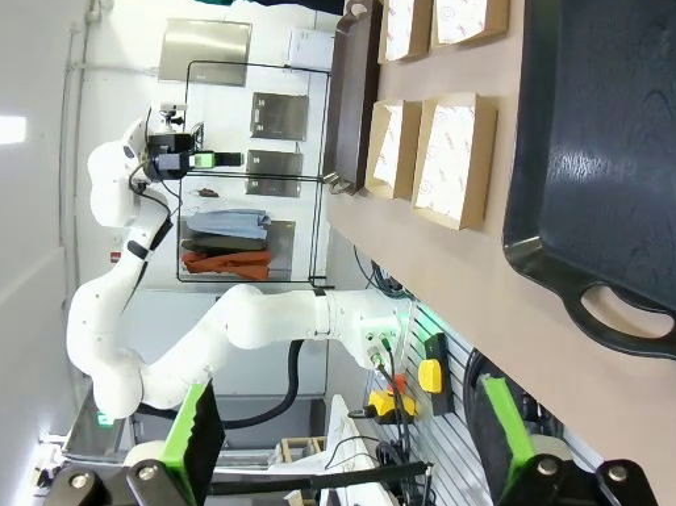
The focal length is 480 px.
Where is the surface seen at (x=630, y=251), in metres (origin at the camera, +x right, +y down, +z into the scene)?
(0.200, -0.001, 0.284)

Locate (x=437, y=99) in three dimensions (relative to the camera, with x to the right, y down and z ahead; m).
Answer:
(0.122, -0.190, 0.560)

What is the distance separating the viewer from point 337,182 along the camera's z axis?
40.89 inches

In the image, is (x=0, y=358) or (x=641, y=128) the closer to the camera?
(x=641, y=128)

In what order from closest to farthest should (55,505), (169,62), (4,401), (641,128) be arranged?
1. (55,505)
2. (641,128)
3. (4,401)
4. (169,62)

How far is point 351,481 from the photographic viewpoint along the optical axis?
26.93 inches

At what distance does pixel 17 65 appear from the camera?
8.102 ft

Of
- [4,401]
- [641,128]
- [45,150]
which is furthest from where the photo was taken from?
[45,150]

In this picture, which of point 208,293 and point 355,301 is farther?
point 208,293

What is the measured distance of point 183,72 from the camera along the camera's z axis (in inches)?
155.99

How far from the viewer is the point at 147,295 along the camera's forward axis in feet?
13.511

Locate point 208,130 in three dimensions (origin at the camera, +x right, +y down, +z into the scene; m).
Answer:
(-1.167, -1.103, 4.103)

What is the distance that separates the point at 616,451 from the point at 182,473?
1.028ft

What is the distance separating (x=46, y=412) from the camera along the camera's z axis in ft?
10.243

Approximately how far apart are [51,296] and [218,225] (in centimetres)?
159.1

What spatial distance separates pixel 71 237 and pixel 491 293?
4183 mm

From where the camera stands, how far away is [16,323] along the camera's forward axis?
2709 mm

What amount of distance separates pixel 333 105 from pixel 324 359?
382.9 cm

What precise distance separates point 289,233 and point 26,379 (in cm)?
261.7

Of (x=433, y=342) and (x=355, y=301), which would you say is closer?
(x=433, y=342)

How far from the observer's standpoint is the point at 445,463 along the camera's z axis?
0.807m

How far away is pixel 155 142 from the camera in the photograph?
815mm

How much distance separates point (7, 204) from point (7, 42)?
3.431 feet
